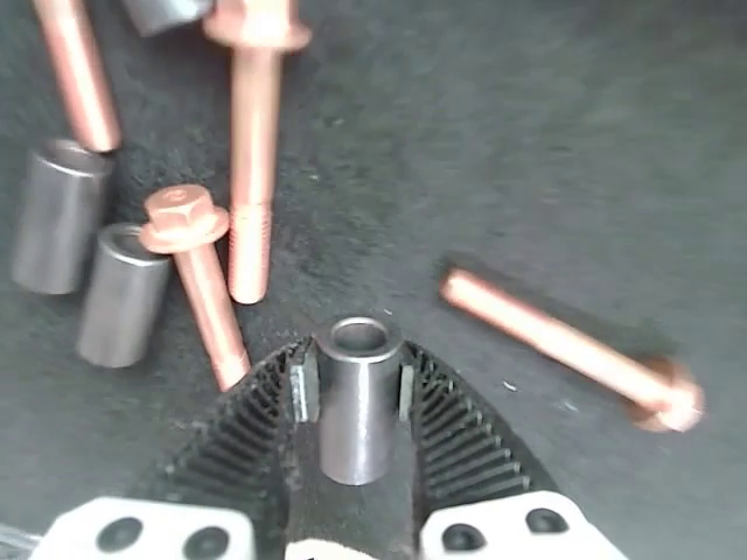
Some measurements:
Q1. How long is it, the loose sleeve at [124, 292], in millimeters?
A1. 40 mm

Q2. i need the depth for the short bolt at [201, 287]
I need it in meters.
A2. 0.142 m

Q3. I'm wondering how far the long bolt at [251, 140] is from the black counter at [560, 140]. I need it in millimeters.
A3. 76 mm

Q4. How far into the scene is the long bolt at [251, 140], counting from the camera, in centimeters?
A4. 12.4 cm

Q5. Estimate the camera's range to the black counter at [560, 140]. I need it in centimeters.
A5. 13.4 cm

